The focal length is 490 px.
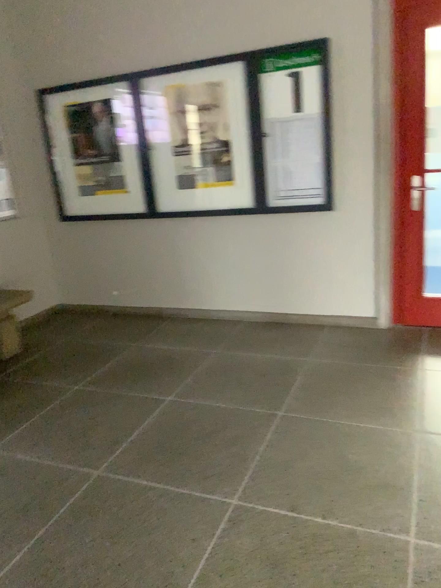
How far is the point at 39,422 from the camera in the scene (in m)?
2.72

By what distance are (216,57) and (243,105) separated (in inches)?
16.0

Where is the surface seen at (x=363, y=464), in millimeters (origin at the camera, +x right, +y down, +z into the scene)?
(625, 769, 2129)

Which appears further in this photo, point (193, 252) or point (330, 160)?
point (193, 252)

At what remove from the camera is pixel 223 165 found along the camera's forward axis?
12.4ft

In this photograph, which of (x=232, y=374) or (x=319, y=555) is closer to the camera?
(x=319, y=555)

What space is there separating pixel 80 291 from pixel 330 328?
2357 mm

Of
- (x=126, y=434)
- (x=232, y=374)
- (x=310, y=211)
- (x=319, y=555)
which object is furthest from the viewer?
(x=310, y=211)

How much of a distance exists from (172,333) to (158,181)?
1.24m

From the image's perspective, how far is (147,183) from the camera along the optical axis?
403 cm

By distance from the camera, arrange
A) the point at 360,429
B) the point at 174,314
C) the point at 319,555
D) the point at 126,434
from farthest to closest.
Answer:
1. the point at 174,314
2. the point at 126,434
3. the point at 360,429
4. the point at 319,555

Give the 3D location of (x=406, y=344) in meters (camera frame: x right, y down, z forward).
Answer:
(1.27, 0.39, 3.31)

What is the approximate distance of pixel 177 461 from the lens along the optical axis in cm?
227

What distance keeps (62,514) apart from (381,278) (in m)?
2.60

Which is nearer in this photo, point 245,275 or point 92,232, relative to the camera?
point 245,275

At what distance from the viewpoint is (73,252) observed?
453 centimetres

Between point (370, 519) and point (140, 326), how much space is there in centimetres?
264

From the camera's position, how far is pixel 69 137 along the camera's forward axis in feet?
13.8

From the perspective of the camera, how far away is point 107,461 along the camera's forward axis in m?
2.32

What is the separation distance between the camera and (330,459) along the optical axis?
2180 mm

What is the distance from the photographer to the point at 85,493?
2.12 m

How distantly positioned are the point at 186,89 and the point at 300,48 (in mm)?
912

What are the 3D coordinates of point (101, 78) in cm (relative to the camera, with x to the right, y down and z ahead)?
(-94, -165, 386)
